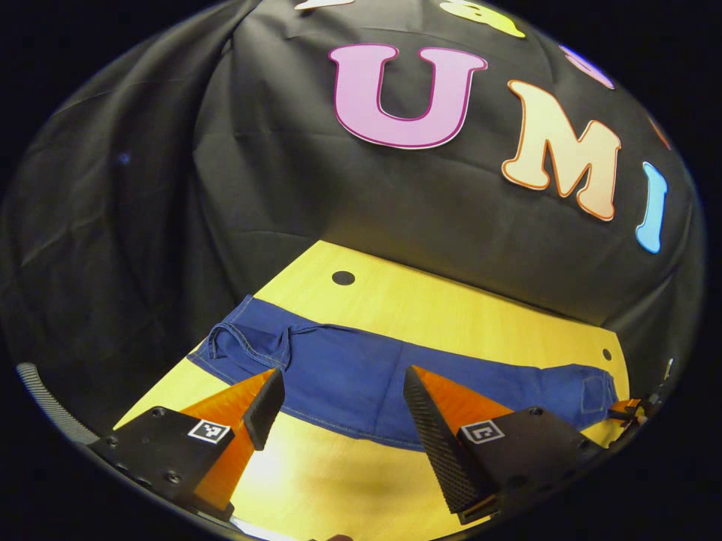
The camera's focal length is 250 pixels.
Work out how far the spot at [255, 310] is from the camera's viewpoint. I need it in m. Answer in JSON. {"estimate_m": 0.438}
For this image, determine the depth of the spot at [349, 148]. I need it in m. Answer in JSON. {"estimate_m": 0.454}
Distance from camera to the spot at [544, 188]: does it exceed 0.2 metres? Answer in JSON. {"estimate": true}
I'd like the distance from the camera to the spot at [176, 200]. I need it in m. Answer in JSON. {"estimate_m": 0.554}
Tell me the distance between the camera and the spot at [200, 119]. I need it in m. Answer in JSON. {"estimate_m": 0.468}
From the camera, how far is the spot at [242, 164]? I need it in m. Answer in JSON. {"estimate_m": 0.575}
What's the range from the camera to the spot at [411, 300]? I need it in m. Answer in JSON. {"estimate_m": 0.517}
